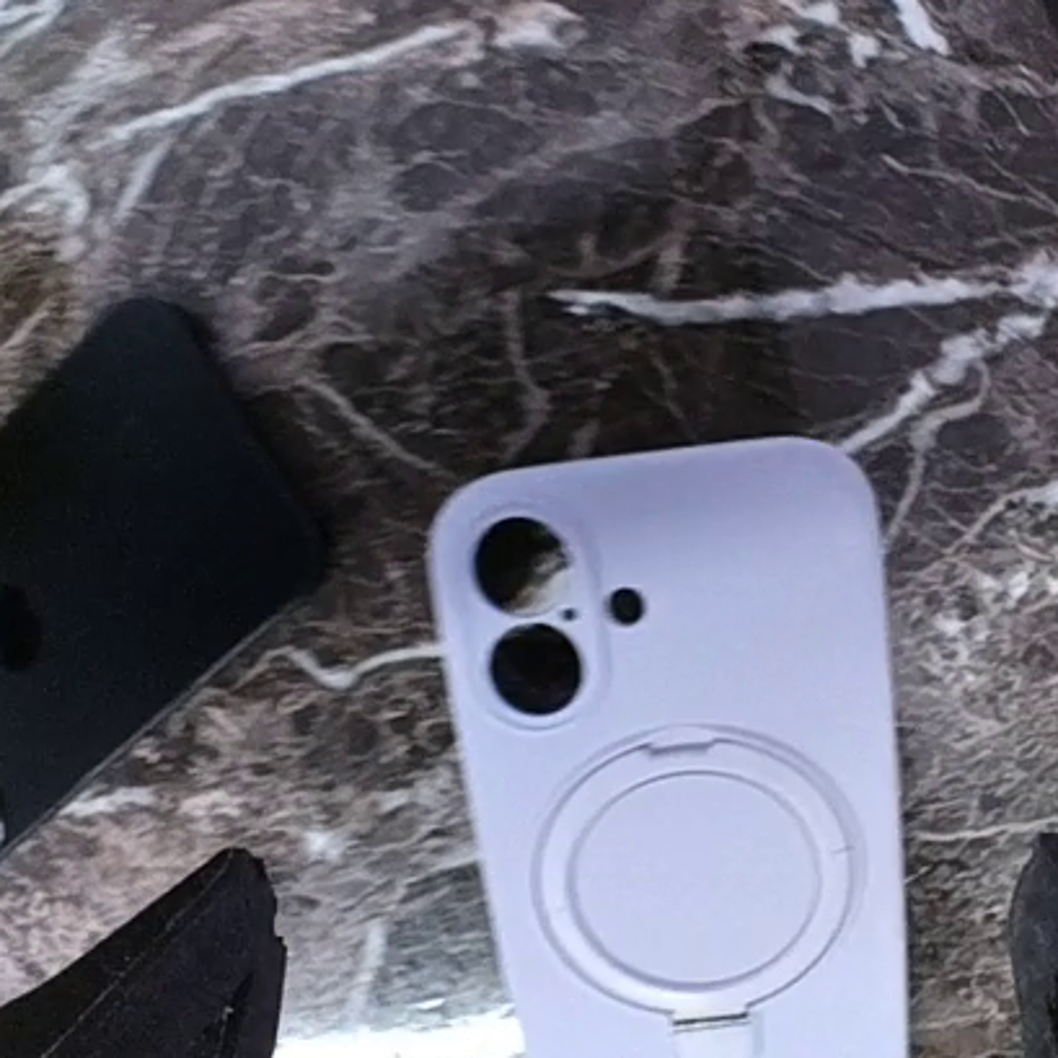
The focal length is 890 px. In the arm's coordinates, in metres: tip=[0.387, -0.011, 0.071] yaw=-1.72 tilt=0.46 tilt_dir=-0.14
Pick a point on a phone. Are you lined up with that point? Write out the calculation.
Phone: pixel (128, 531)
Spot straight below the gripper: (652, 773)
Offset right in the image: about -0.103 m
Offset up in the image: about 0.040 m
Image right, in the arm's axes = (cos(yaw), sin(yaw)) = (cos(-1.72), sin(-1.72)) = (-0.149, -0.989)
Image up, in the arm's axes = (-sin(yaw), cos(yaw)) = (0.989, -0.149)
Move = offset right * image right + offset up * image up = -0.103 * (-0.149, -0.989) + 0.040 * (0.989, -0.149) = (0.055, 0.096) m
New position = tip + move = (0.387, -0.011) + (0.055, 0.096) = (0.442, 0.085) m
Distance to move = sqrt(0.055^2 + 0.096^2) = 0.111 m
Lined up (within 0.02 m)? 0.111 >= 0.02, so no
